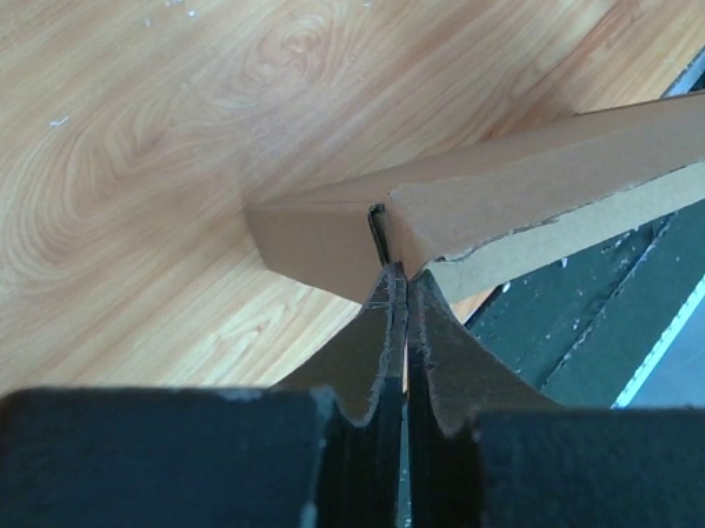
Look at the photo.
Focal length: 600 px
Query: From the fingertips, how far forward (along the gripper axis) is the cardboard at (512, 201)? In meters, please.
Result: 0.018 m.
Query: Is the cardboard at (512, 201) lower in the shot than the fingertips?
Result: No.
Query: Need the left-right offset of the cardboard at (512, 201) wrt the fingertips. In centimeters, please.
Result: Right by 2.7 cm.
